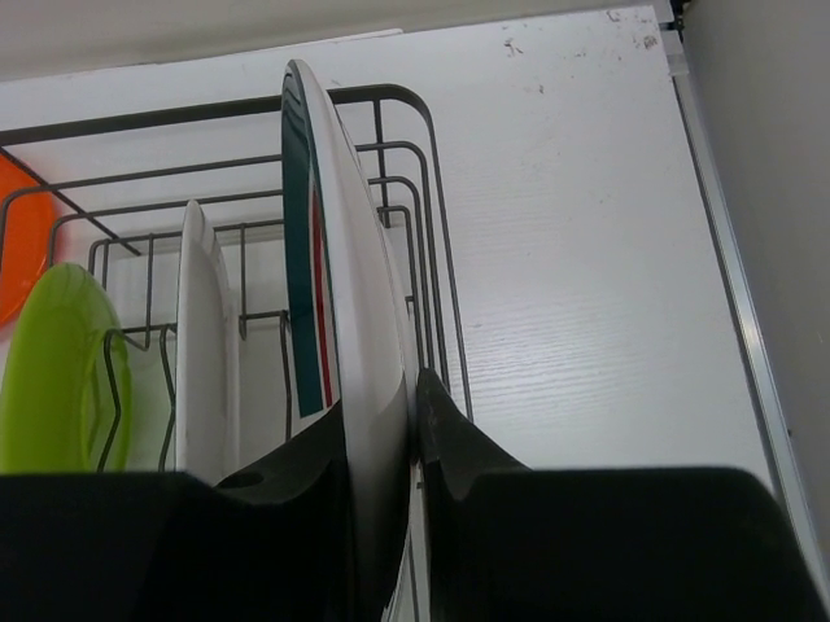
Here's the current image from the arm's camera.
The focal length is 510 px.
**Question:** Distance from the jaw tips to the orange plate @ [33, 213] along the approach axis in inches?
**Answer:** 7.9 inches

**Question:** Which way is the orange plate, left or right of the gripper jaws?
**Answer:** Left

